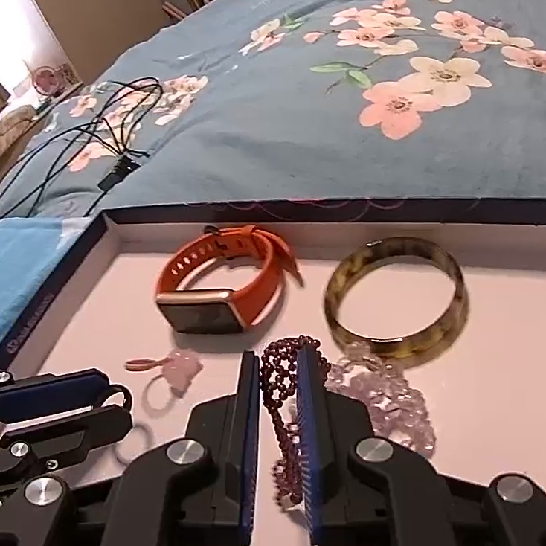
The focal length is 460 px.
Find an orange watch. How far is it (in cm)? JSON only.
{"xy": [190, 309], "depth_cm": 21.0}
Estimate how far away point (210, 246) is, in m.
0.25
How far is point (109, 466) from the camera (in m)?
0.18
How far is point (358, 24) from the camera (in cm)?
57.4
